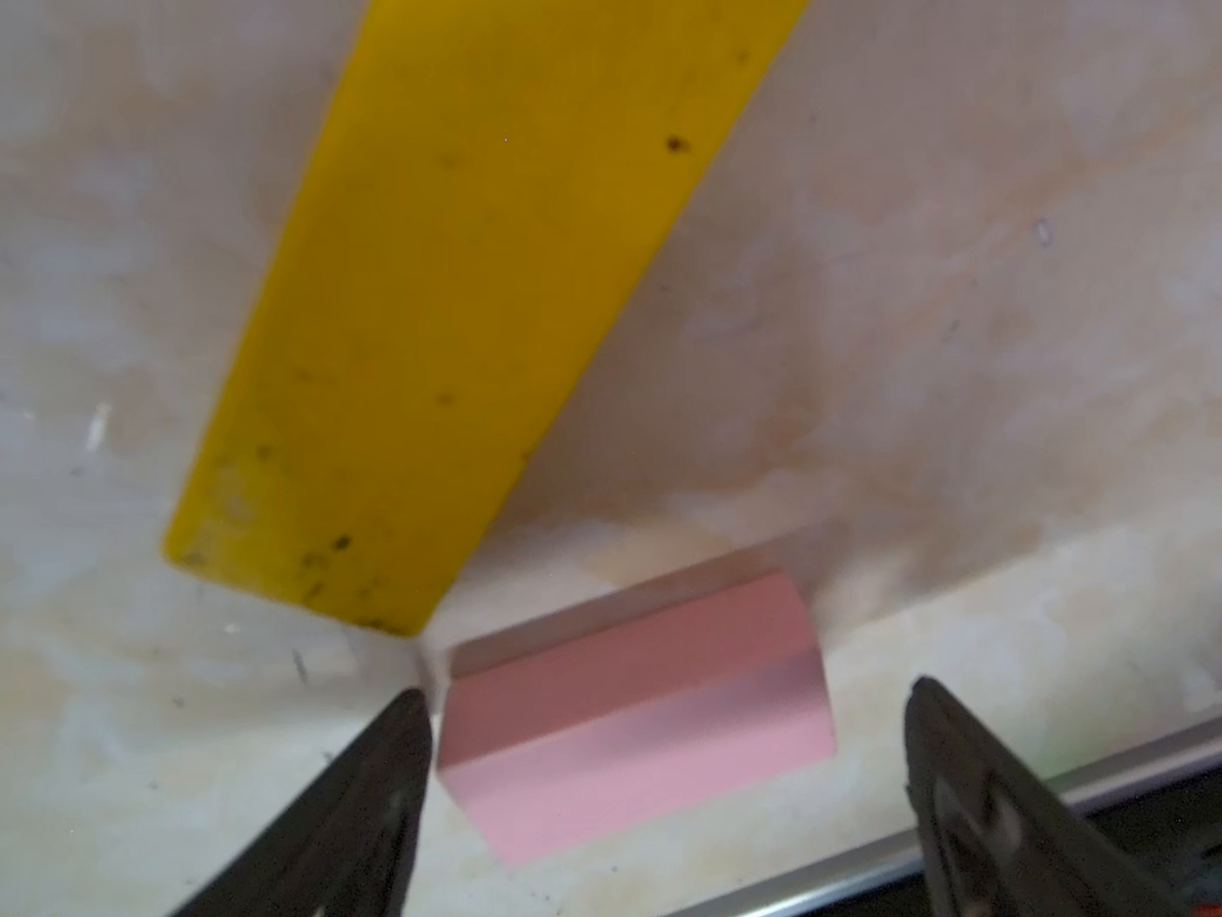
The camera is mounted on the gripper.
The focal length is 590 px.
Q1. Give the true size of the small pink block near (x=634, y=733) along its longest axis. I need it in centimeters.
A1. Approx. 6.1 cm

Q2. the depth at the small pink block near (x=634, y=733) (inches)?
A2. Approx. 3.6 in

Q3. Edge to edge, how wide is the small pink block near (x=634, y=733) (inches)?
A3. Approx. 1.2 in

